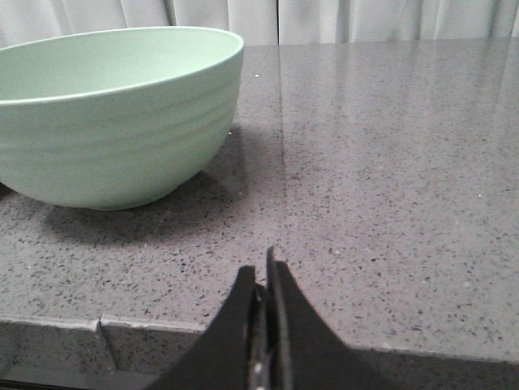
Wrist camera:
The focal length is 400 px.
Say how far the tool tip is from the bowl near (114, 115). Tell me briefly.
Distance from the fingertips to the bowl near (114, 115): 12.7 cm.
